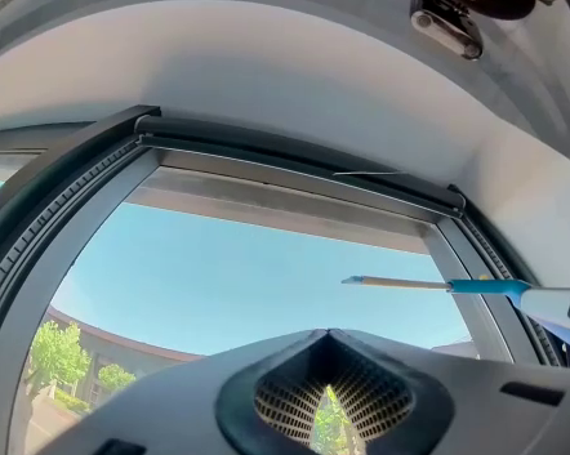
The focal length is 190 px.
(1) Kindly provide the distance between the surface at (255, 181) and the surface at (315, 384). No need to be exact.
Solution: 0.42 m
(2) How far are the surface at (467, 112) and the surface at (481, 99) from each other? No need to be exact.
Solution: 0.06 m
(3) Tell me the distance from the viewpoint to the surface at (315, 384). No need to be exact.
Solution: 0.08 m
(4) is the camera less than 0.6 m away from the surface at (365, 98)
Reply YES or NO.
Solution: YES
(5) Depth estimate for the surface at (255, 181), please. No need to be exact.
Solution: 0.45 m
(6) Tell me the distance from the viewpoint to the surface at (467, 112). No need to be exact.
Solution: 0.33 m
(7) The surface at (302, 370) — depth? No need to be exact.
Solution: 0.08 m
